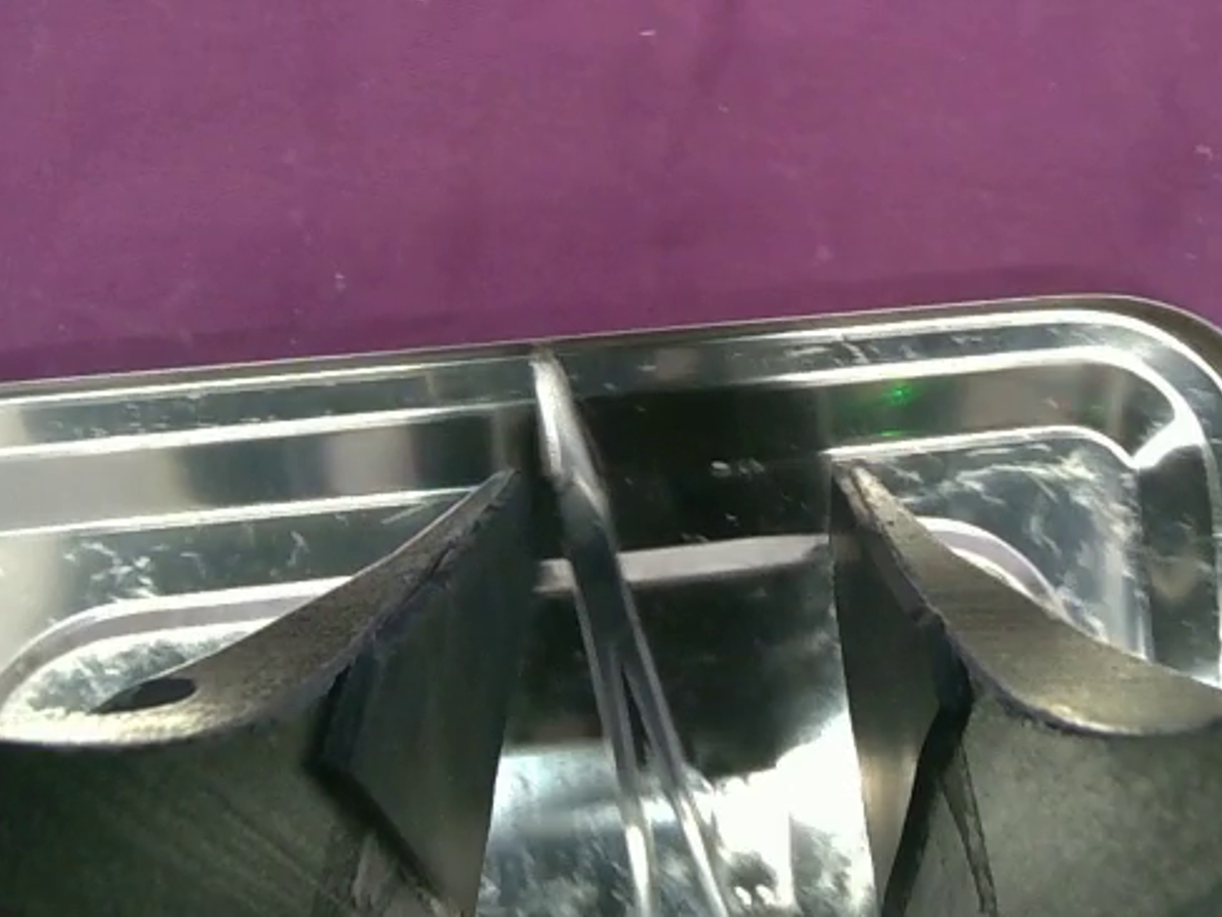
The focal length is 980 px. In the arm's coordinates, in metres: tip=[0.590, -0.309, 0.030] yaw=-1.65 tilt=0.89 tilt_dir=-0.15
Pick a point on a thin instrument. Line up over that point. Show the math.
Thin instrument: pixel (577, 492)
Going straight down, the gripper lands at: (682, 481)
Offset right in the image ≈ -0.016 m
Offset up in the image ≈ -0.002 m
Image right, in the arm's axes = (cos(yaw), sin(yaw)) = (cos(-1.65), sin(-1.65)) = (-0.079, -0.997)
Image up, in the arm's axes = (-sin(yaw), cos(yaw)) = (0.997, -0.079)
Move = offset right * image right + offset up * image up = -0.016 * (-0.079, -0.997) + (-0.002) * (0.997, -0.079) = (-0.001, 0.016) m
Target = tip + move = (0.590, -0.309) + (-0.001, 0.016) = (0.589, -0.293) m
Distance to move = sqrt((-0.001)^2 + 0.016^2) = 0.016 m
Lined up before the move (within 0.02 m)? 0.016 < 0.02, so yes
